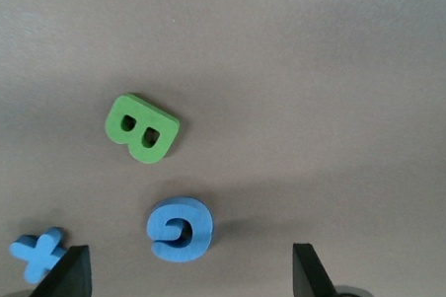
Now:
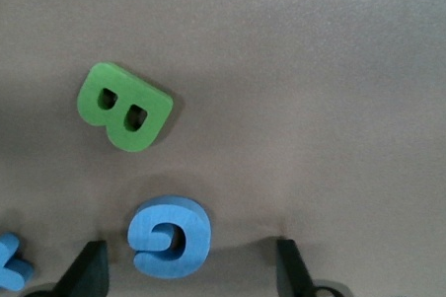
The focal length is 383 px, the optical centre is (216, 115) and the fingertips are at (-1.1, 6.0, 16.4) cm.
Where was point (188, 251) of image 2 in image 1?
[194, 240]
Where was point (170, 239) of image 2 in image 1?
[180, 231]
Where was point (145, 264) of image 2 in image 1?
[161, 251]
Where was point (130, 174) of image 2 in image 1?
[148, 180]
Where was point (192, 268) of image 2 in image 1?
[199, 253]
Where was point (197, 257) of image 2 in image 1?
[202, 244]
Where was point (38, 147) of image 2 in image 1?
[75, 160]
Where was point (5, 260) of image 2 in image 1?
[51, 249]
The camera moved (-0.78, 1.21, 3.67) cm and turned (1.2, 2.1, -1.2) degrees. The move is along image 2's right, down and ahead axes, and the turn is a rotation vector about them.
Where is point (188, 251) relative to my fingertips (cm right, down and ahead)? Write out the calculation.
Same point in image 1: (194, 240)
Lens distortion: small
Corrected for the turn = (194, 240) rotated by (-1.2, -2.1, 1.2) degrees = (177, 249)
Parallax in x = 177 - 188 = -11 px
Pixels from centre = 177 - 216 = -39 px
Depth = (focal length · move right - pixels from centre · move ahead) / parallax = (383 · (-0.78) - (-39) · 3.67) / (-11) = (-298.74 - (-143.13)) / (-11) = -155.61 / (-11) = 14.1 cm
Right of the camera = (x - centre x) · depth / focal length = (188 - 216) · 14.1 / 383 = -1.0 cm
Down from the camera = (y - centre y) · depth / focal length = (251 - 115) · 14.1 / 383 = 5.0 cm
Offset = (right, down, depth) - fingertips = (-1.0, 5.0, 14.1) - (-1.1, 6.0, 16.4) = (0.1, -1.0, -2.3) cm
Between the fingers? maybe
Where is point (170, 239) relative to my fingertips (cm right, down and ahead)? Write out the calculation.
Same point in image 1: (180, 231)
Lens distortion: small
Corrected for the turn = (180, 231) rotated by (-1.2, -2.1, 1.2) degrees = (163, 239)
Parallax in x = 163 - 170 = -7 px, too small to triangulate
Depth ≈ 14.6 cm
Right of the camera = (x - centre x) · depth / focal length = (170 - 216) · 14.6 / 383 = -1.8 cm
Down from the camera = (y - centre y) · depth / focal length = (239 - 115) · 14.6 / 383 = 4.7 cm
Offset = (right, down, depth) - fingertips = (-1.8, 4.7, 14.6) - (-1.1, 6.0, 16.4) = (-0.7, -1.3, -1.8) cm
Between the fingers? maybe
